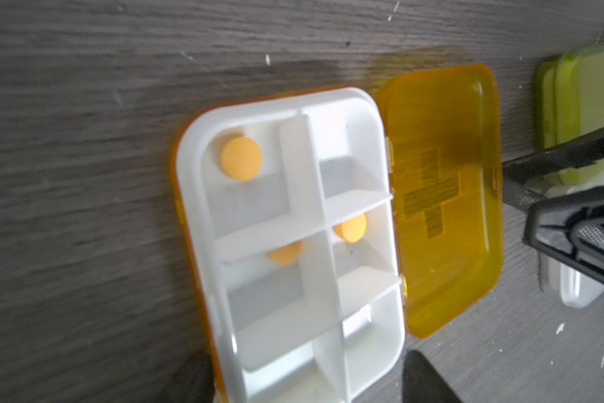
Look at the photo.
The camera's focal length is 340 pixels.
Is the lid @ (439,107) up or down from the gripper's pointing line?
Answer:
up
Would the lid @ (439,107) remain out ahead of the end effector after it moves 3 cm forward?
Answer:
yes
